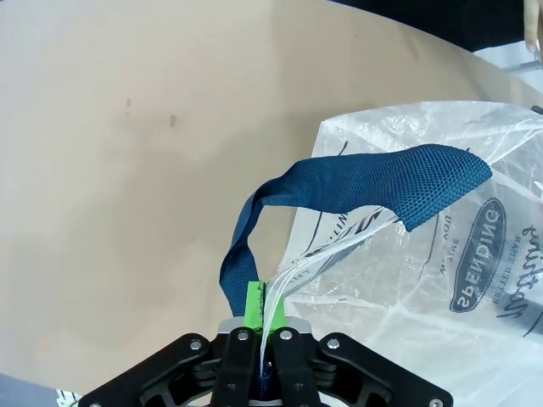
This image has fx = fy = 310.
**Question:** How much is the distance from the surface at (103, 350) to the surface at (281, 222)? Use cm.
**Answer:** Close to 30.0 centimetres.

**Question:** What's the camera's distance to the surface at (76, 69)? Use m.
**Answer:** I'd say 0.292 metres.

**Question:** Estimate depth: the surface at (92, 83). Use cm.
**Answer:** I'd estimate 30.0 centimetres.

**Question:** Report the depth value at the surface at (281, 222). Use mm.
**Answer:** 378 millimetres or so.

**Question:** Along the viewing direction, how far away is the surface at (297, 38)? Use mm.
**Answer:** Estimated at 353 millimetres.

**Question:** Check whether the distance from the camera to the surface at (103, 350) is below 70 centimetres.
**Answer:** yes

